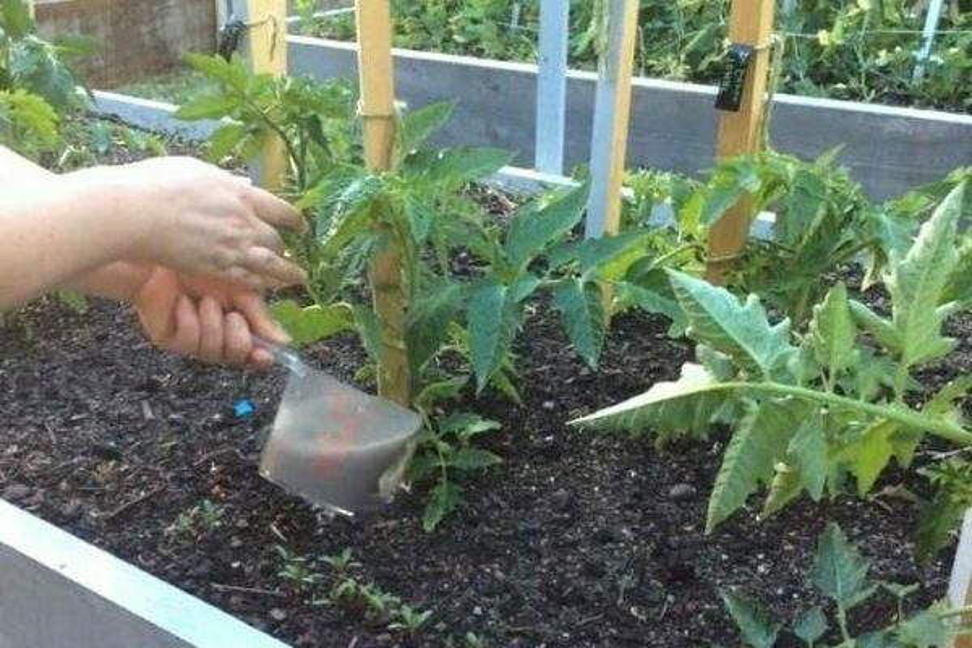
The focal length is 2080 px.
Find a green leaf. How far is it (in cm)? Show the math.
Location: (925, 284)
Opposite edges: (909, 366), (959, 185)
Size in pixels = sqrt((959 - 909)^2 + (366 - 185)^2) = 188 px
Physical size ≈ 12.0 cm
Distance = focal length * physical size / size in pixels = 2080 * 12.0 / 188 = 132.8 cm
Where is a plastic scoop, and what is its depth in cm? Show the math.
Location: (336, 439)
Opposite edges: (255, 342), (394, 491)
Size in pixels = sqrt((394 - 255)^2 + (491 - 342)^2) = 204 px
Physical size ≈ 16.6 cm
Distance = focal length * physical size / size in pixels = 2080 * 16.6 / 204 = 169.3 cm
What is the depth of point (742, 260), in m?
1.86
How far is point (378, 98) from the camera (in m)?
1.73
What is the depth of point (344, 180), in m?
1.64
